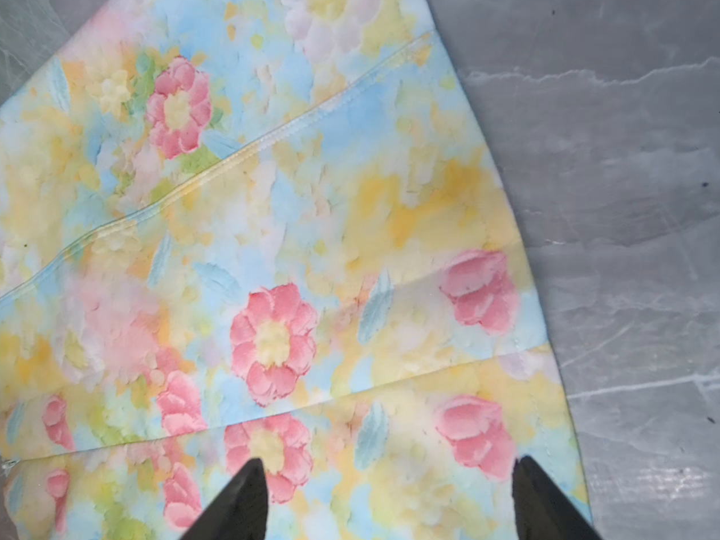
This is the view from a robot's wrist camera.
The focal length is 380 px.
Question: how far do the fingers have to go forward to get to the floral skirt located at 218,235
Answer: 12.7cm

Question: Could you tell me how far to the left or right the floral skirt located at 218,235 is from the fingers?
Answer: Left 8.8cm

